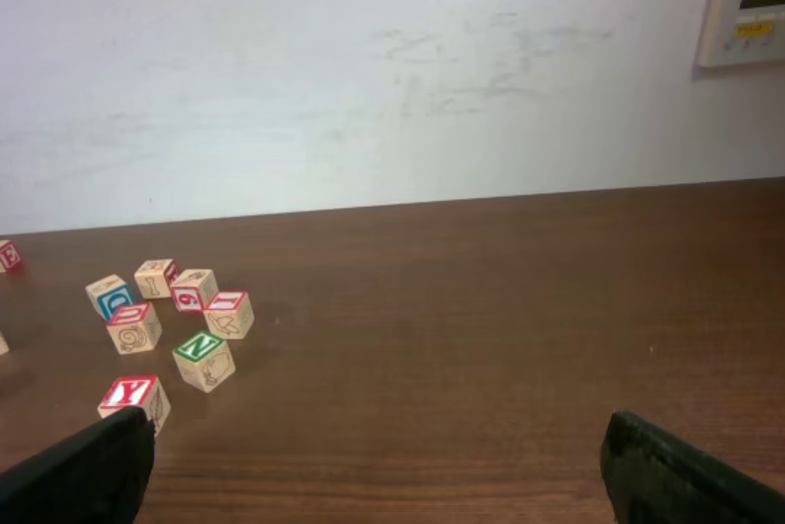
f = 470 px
Question: Sideways move to line up with the butterfly block at [202, 357], please. Use cm.
Answer: 12.8 cm to the left

Question: What's the sideways correction so the jaws line up with the red-lettered block at [135, 392]? Use cm.
Answer: 16.3 cm to the left

Question: How far is it, along the gripper's heading, from the fingertips to the butterfly block at [202, 357]? Use cm.
Answer: 21.1 cm

Question: Advance the TCP 8 cm along its approach direction: would it remain short of the red-lettered block at [135, 392]? Write 1 for yes and 0 for no.
Answer: 1

